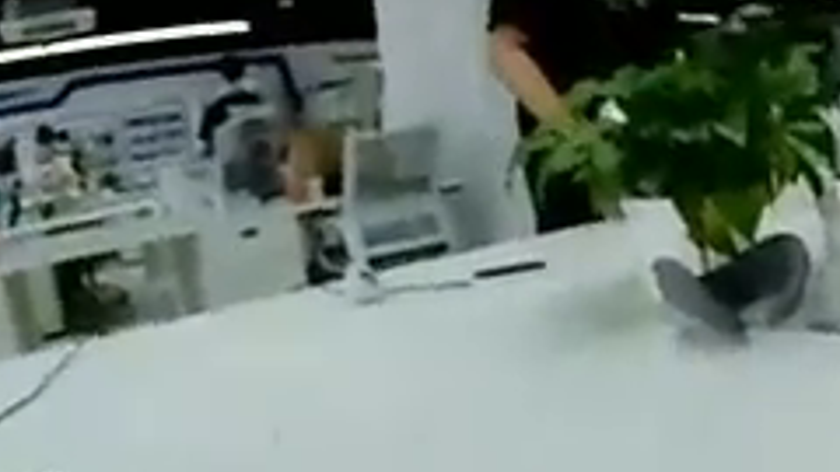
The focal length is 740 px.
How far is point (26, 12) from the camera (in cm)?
418.4
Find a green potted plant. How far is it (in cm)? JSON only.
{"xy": [719, 127], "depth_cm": 71.9}
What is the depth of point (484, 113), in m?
3.366
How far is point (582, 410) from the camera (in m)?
0.588
